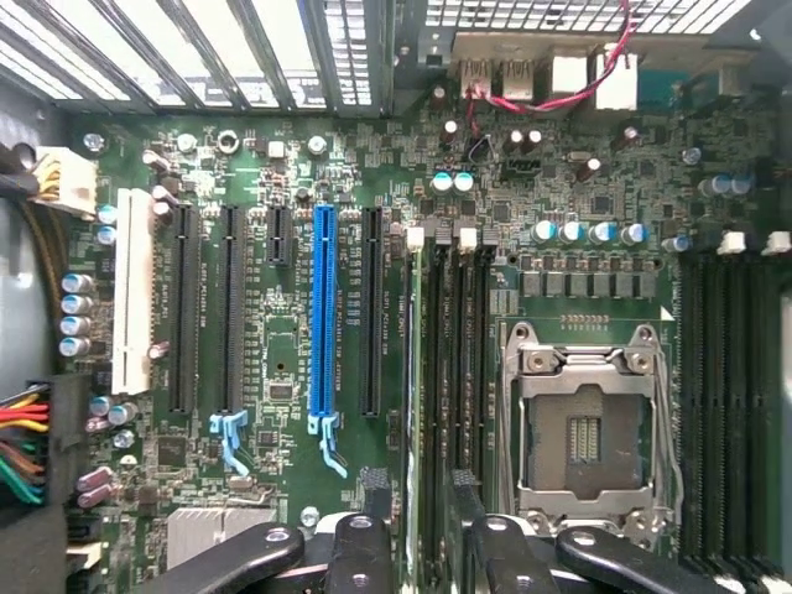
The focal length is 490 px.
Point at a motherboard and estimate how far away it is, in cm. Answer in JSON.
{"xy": [339, 314], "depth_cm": 21.7}
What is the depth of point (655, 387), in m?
0.216
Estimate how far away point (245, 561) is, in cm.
8.6
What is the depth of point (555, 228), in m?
0.213
